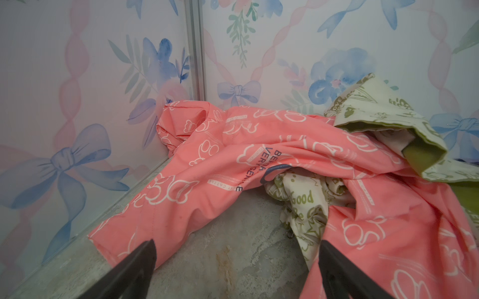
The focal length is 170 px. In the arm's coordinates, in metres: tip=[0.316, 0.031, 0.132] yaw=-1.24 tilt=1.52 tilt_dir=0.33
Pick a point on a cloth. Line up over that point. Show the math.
Cloth: at (308, 191)
Where the gripper would land: below the picture
Offset right in the picture ≈ 0.082 m
Offset up in the picture ≈ 0.083 m
Picture right, in the arm's axes = (cos(yaw), sin(yaw)) = (cos(-1.24), sin(-1.24)) = (0.325, -0.946)
Picture up, in the arm's axes = (-sin(yaw), cos(yaw)) = (0.946, 0.325)
Move = offset right × picture right + offset up × picture up = 0.082 × (0.325, -0.946) + 0.083 × (0.946, 0.325) = (0.105, -0.051) m
Target = tip + move = (0.316, 0.031) + (0.105, -0.051) = (0.421, -0.020) m
Length of the move = √(0.105² + (-0.051)²) = 0.117 m
Lined up before moving (within 0.02 m)? 0.117 ≥ 0.02, so no
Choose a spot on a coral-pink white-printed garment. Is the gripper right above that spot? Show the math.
Coral-pink white-printed garment: at (405, 236)
Where the gripper would land: below the picture
Offset right in the picture ≈ 0.180 m
Offset up in the picture ≈ 0.053 m
Picture right, in the arm's axes = (cos(yaw), sin(yaw)) = (cos(-1.24), sin(-1.24)) = (0.325, -0.946)
Picture up, in the arm's axes = (-sin(yaw), cos(yaw)) = (0.946, 0.325)
Move = offset right × picture right + offset up × picture up = 0.180 × (0.325, -0.946) + 0.053 × (0.946, 0.325) = (0.109, -0.153) m
Target = tip + move = (0.316, 0.031) + (0.109, -0.153) = (0.425, -0.122) m
Length of the move = √(0.109² + (-0.153)²) = 0.188 m
Lined up (within 0.02 m)? 0.188 ≥ 0.02, so no
